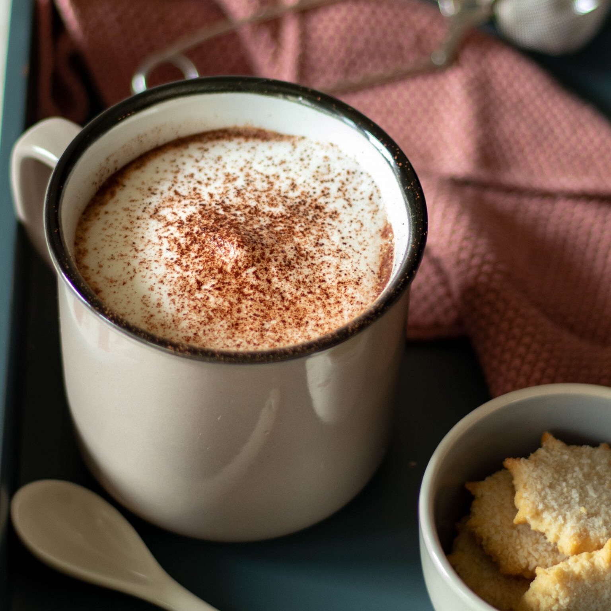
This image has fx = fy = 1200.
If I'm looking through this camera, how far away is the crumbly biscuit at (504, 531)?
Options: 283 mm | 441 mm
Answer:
283 mm
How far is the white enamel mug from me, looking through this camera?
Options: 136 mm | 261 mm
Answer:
261 mm
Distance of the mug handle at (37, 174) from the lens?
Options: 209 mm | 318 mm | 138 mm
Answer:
318 mm
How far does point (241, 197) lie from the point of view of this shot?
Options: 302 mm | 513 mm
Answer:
302 mm
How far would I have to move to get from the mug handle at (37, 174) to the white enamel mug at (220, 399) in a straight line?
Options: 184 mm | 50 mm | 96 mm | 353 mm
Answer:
96 mm
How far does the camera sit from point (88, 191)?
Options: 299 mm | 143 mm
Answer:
299 mm
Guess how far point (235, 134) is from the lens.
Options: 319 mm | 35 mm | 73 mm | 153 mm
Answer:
319 mm
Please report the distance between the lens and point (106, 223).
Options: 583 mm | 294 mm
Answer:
294 mm
